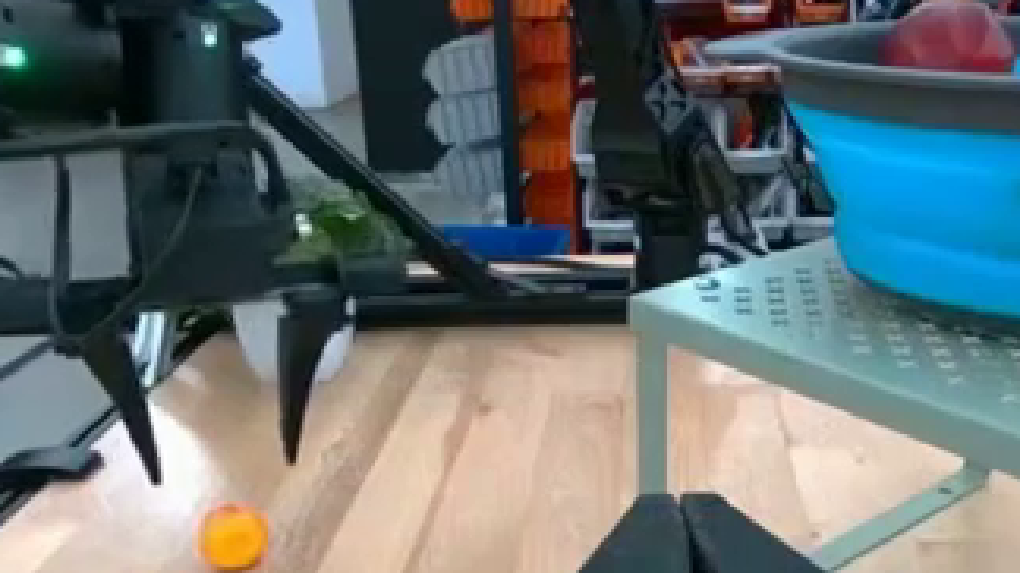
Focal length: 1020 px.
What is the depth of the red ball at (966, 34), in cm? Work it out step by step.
Physical size ~ 4.1 cm
Opposite edges: (893, 31), (1009, 37)
Size in pixels = sqrt((1009 - 893)**2 + (37 - 31)**2) = 116 px
Depth = focal length * physical size / size in pixels = 1020 * 4.1 / 116 = 36.1 cm
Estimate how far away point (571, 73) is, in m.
2.728
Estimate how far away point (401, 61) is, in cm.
429.6
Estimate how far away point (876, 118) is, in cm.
27.8
